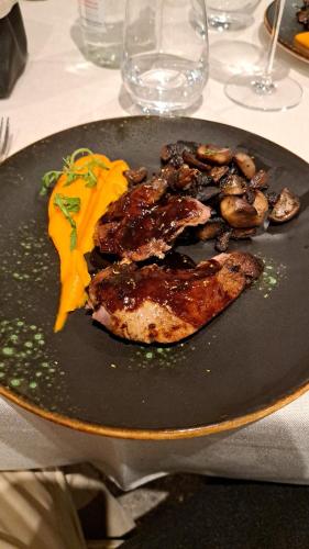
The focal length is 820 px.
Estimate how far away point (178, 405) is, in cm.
52.8
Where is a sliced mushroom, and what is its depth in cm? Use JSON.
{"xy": [244, 211], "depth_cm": 63.0}
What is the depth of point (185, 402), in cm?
53.0
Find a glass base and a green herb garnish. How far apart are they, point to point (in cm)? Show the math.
Glass base: at (264, 92), depth ≈ 84.6 cm
Green herb garnish: at (74, 171), depth ≈ 67.5 cm
Offset across the image ≈ 20.6 cm
Depth offset = 84.6 − 67.5 = 17.1 cm
Straight-line distance = √(offset across the image² + depth offset²) = √(20.6² + 17.1²) = 26.8 cm
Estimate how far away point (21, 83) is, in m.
0.846
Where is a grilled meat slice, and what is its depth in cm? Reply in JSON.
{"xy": [168, 295], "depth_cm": 57.3}
